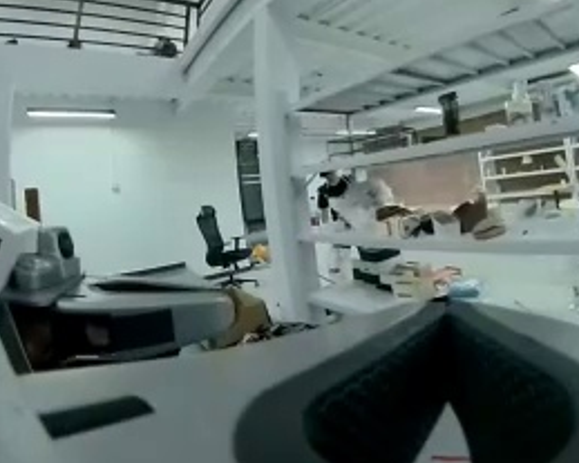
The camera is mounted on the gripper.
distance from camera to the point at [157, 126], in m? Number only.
5.753
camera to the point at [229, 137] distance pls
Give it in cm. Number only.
629.2
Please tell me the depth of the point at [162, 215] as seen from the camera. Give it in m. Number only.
5.868
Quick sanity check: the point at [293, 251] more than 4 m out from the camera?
nope
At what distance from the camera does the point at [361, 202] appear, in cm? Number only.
210.9
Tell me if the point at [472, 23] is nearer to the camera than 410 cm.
yep
